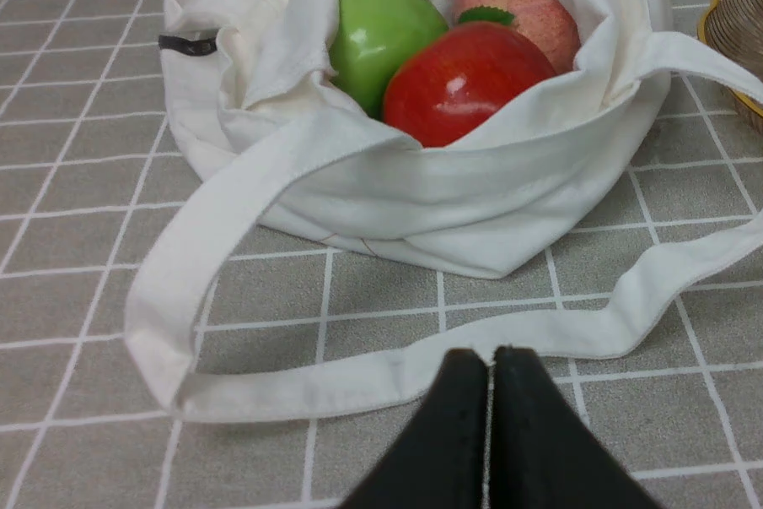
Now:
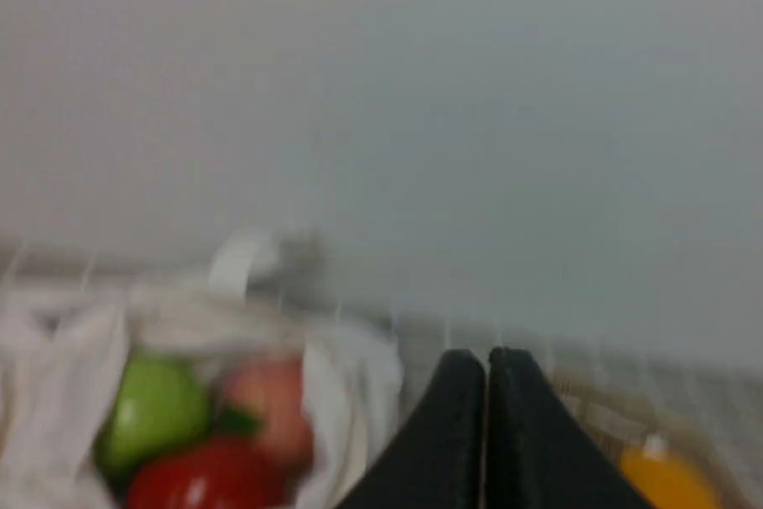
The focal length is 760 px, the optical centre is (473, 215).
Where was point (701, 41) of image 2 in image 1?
out of view
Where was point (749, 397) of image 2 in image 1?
out of view
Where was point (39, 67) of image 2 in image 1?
out of view
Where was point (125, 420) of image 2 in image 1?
[358, 41]
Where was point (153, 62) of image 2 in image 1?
out of view
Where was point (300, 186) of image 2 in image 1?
out of view
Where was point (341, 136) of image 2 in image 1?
out of view
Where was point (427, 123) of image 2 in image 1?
out of view
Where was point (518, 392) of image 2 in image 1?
on the gripper
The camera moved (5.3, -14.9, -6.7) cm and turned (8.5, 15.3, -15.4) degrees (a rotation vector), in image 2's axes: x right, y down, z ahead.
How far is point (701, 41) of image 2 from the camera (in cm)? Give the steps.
In image 1: out of view, so can't triangulate
Estimated depth ≈ 45.5 cm
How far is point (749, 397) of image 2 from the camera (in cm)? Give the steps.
In image 1: out of view, so can't triangulate
Estimated depth ≈ 65.5 cm
